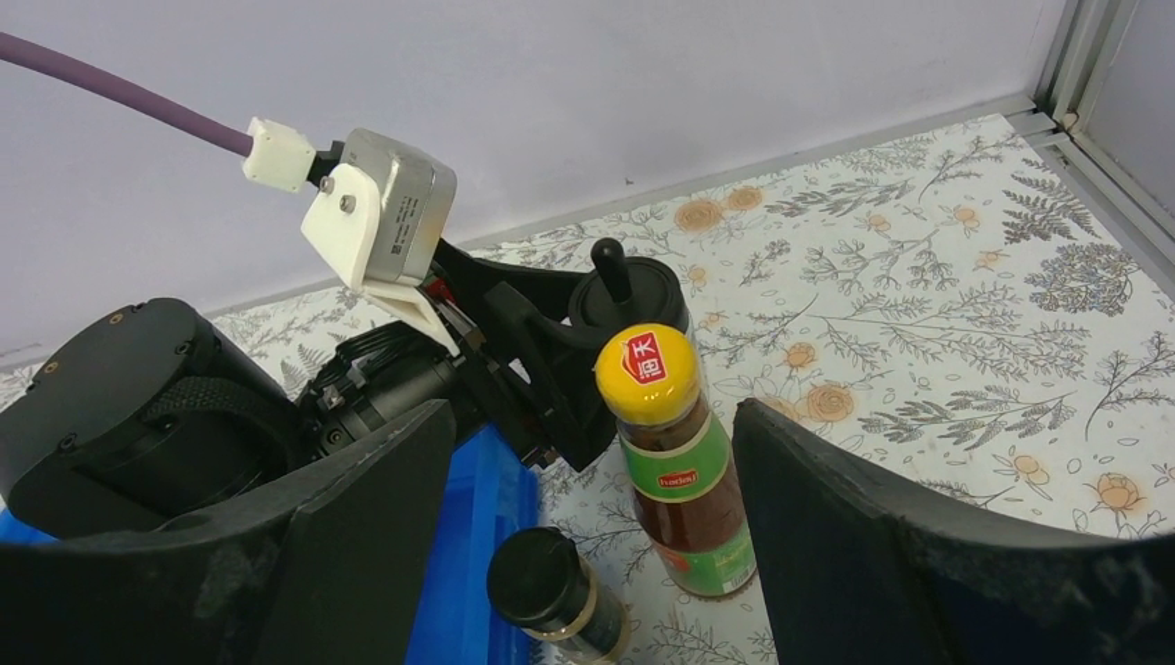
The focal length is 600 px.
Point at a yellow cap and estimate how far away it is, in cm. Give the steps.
Position in the image: (646, 363)
Opposite edges: (596, 382), (698, 367)
Size in the image = √((698 - 596)² + (382 - 367)²) = 103 px
True size ≈ 3.2 cm
Depth = focal length · true size / size in the image = 600 · 3.2 / 103 = 18.6 cm
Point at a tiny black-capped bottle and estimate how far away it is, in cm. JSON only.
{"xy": [549, 595], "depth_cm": 24.0}
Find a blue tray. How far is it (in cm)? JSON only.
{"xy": [495, 484], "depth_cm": 30.3}
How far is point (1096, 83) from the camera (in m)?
0.47
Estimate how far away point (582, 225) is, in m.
0.54
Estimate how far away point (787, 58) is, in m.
0.47
